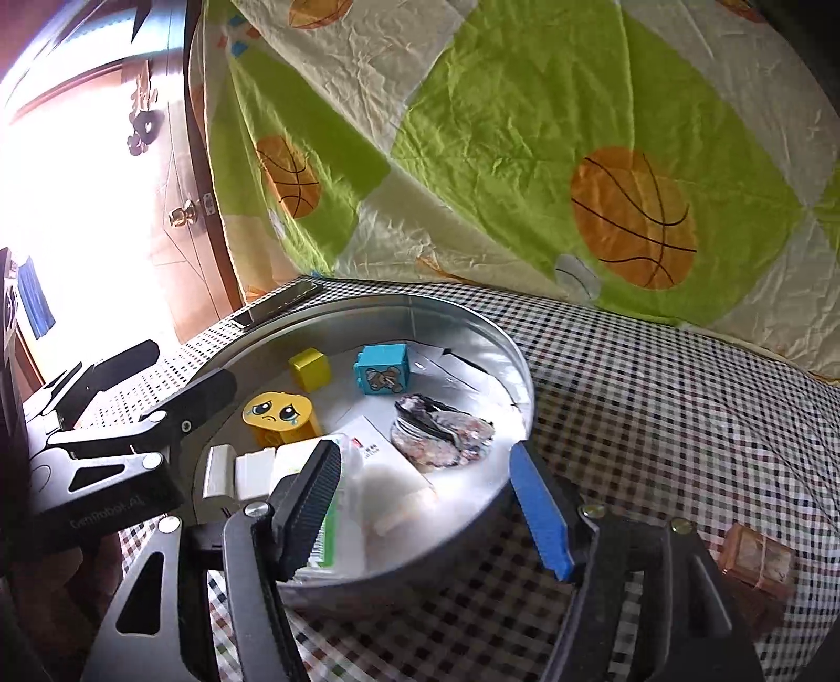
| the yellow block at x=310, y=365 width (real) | 1.4 in. |
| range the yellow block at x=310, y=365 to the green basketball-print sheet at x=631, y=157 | 15.0 in. |
